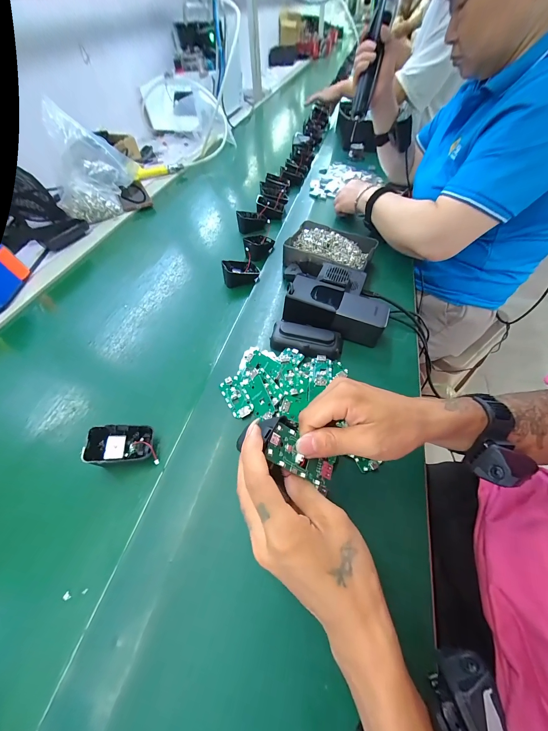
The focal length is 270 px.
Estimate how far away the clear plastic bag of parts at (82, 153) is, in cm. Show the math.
Endpoints: (42, 112), (133, 180)
Actual size ≈ 26.6 cm
Apparent size = √((133 − 42)² + (180 − 112)²) = 114 px
Distance = focal length × actual size / apparent size = 270 × 26.6 / 114 = 63.0 cm
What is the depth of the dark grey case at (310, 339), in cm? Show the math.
Endpoints: (271, 334), (342, 347)
Actual size ≈ 11.1 cm
Apparent size = √((342 − 271)² + (347 − 334)²) = 72 px
Distance = focal length × actual size / apparent size = 270 × 11.1 / 72 = 41.6 cm
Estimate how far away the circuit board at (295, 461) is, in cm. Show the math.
Endpoints: (267, 435), (333, 471)
Actual size ≈ 6.2 cm
Apparent size = √((333 − 267)² + (471 − 435)²) = 75 px
Distance = focal length × actual size / apparent size = 270 × 6.2 / 75 = 22.3 cm
